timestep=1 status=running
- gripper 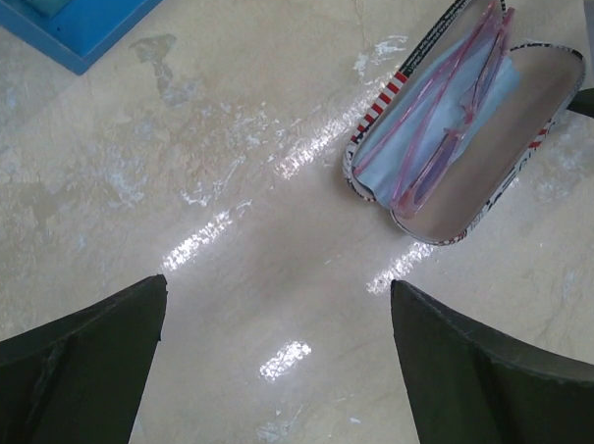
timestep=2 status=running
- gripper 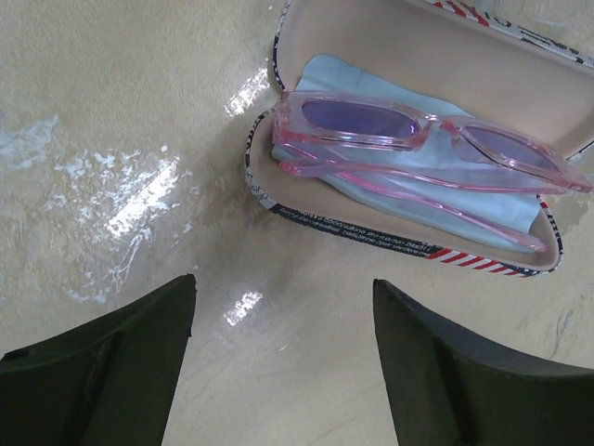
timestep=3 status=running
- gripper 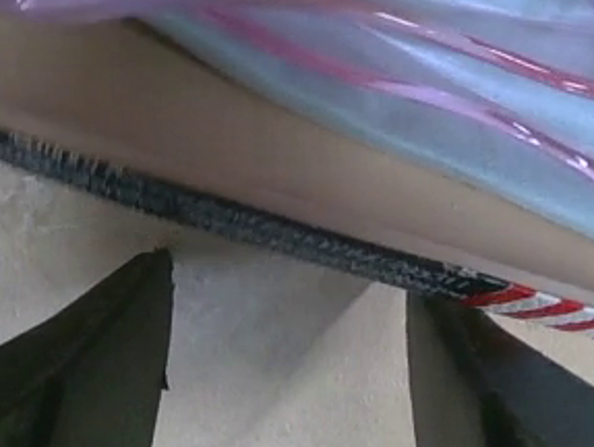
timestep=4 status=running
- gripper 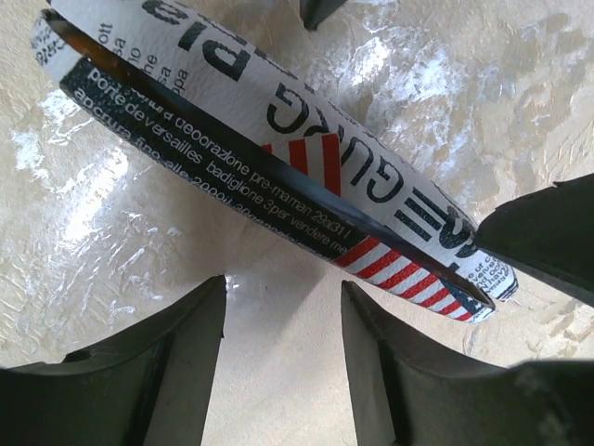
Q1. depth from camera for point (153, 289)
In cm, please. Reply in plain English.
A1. Approximately 15 cm.

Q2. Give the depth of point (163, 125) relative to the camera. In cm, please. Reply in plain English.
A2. It's roughly 7 cm from the lens.

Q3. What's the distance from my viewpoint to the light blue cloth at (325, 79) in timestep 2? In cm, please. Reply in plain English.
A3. Approximately 17 cm.

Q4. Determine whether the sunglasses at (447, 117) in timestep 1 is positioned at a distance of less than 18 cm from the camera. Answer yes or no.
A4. No

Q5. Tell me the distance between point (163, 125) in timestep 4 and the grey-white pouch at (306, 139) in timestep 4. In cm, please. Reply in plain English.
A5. Around 3 cm.

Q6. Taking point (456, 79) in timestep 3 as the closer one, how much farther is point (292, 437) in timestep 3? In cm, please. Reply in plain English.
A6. By about 6 cm.

